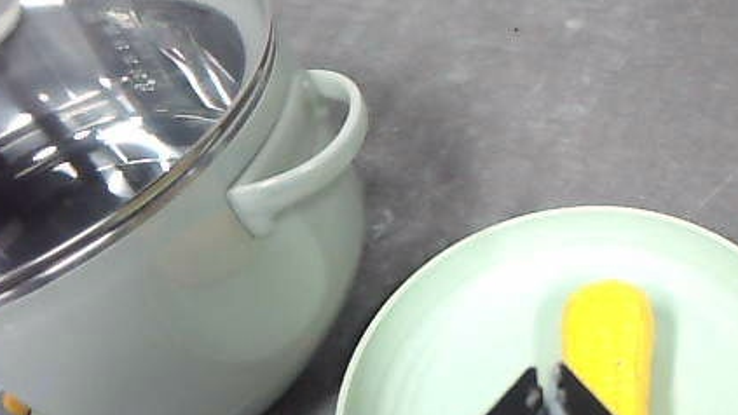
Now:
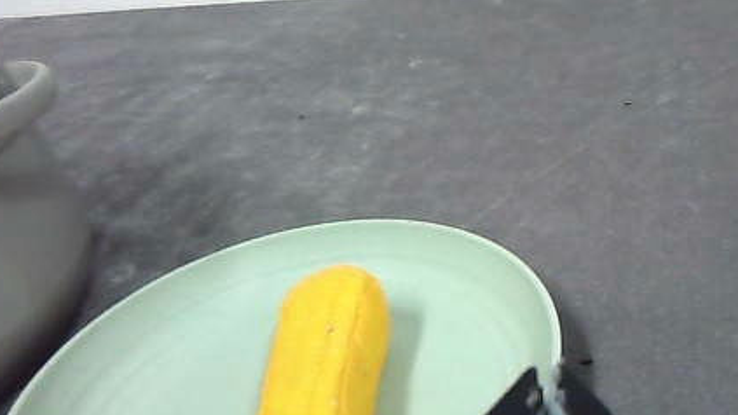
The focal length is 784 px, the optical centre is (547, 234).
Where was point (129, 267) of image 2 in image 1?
[388, 213]
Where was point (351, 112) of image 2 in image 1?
[566, 27]
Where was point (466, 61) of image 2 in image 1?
out of view
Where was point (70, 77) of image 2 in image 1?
out of view
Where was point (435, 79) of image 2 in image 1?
out of view
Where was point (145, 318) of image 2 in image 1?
[429, 295]
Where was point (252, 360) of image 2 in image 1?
[524, 345]
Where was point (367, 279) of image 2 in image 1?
[640, 298]
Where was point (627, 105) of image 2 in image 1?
out of view
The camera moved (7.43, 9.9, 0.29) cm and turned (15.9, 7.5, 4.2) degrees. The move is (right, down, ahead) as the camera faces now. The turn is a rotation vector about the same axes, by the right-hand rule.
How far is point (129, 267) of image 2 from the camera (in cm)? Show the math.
In image 1: (388, 213)
Lens distortion: small
Without the rotation = (388, 213) rotated by (-15.9, -7.5, -4.2) degrees = (277, 455)
Shift in y = 455 − 267 = 188 px
Pixels from centre = 455 − 234 = 221 px
Depth = (focal length × move down − pixels from centre × move ahead) ÷ shift = (784 × 9.9 − 221 × 0.29) ÷ 188 = (7761.6 − 64.09) ÷ 188 = 7697.51 ÷ 188 = 40.9 cm
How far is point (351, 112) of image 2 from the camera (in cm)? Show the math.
In image 1: (566, 27)
Lens distortion: small
Without the rotation = (566, 27) rotated by (-15.9, -7.5, -4.2) degrees = (457, 252)
Shift in y = 252 − 112 = 140 px
Pixels from centre = 252 − 234 = 18 px
Depth = (focal length × move down − pixels from centre × move ahead) ÷ shift = (784 × 9.9 − 18 × 0.29) ÷ 140 = (7761.6 − 5.22) ÷ 140 = 7756.38 ÷ 140 = 55.4 cm
